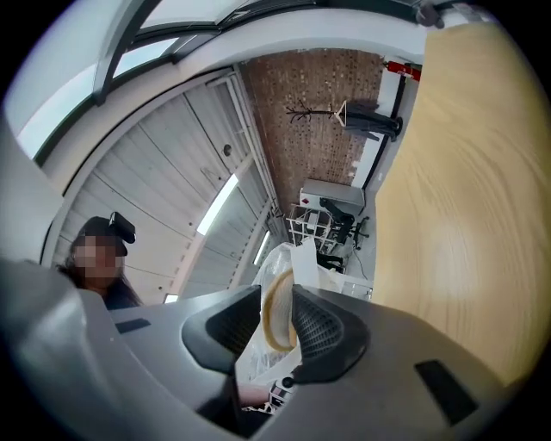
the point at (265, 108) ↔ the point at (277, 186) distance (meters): 2.26
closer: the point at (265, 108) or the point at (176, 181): point at (176, 181)
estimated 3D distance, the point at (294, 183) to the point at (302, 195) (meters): 0.74
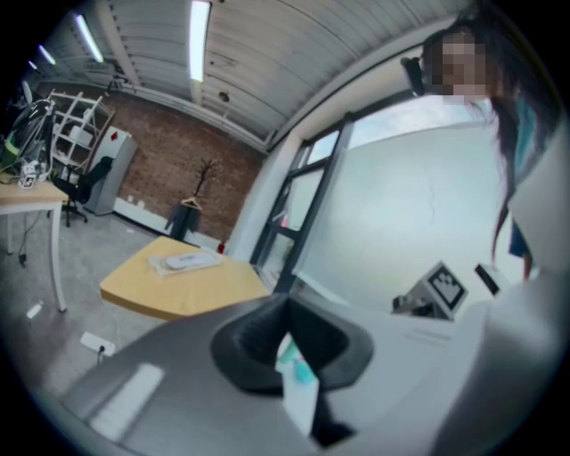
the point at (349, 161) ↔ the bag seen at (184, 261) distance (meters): 1.42
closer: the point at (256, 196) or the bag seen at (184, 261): bag seen at (184, 261)
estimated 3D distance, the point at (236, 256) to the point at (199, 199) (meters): 1.56
